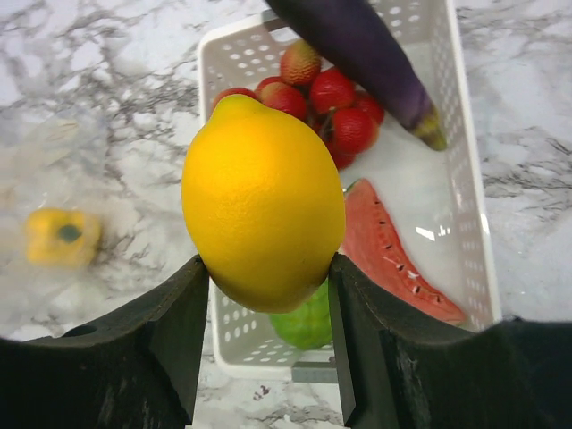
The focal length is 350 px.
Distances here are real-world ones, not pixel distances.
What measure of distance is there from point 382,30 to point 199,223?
22.1 centimetres

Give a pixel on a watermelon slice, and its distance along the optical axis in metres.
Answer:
(384, 258), 0.303 metres

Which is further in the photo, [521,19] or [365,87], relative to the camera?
[521,19]

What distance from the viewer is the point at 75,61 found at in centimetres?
47.7

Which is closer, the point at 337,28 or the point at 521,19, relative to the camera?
the point at 337,28

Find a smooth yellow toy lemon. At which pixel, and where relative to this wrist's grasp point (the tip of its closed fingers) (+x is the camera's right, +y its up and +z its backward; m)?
(264,197), offset (-0.002, 0.025, 0.039)

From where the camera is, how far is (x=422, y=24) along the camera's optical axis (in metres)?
0.306

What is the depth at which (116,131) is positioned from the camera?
1.452ft

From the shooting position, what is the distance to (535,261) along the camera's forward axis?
0.286m

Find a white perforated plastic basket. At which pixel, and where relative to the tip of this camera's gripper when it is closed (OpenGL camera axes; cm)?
(469,179), offset (13.1, 4.6, -9.3)

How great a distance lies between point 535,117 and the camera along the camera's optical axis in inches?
11.56

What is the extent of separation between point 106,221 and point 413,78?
0.382 m

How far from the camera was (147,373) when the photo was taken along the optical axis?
2.71 inches

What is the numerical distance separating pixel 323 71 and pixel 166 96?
0.220 m

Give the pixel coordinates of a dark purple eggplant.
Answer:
[357,45]

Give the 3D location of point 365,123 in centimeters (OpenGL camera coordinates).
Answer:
(6.1, 7.4, -27.6)

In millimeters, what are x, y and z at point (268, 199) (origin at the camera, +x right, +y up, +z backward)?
(-6, 5, -111)

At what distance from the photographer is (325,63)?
301 mm

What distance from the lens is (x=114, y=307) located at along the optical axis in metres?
0.422

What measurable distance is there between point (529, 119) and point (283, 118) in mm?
274

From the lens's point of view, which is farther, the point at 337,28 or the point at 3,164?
the point at 3,164
